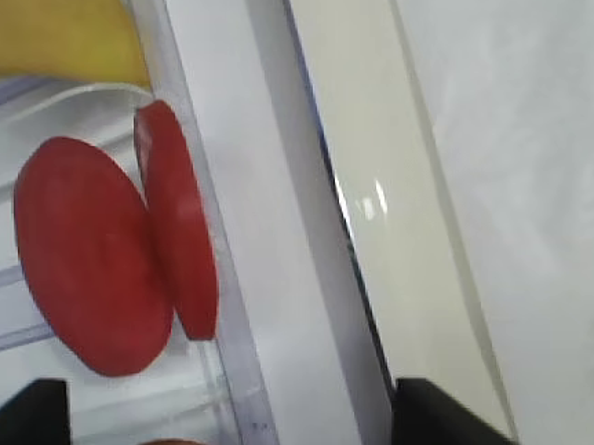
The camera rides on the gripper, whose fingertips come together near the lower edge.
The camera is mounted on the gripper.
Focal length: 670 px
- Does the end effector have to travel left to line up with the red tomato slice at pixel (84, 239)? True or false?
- true
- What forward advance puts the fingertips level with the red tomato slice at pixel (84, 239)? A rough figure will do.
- 11 centimeters
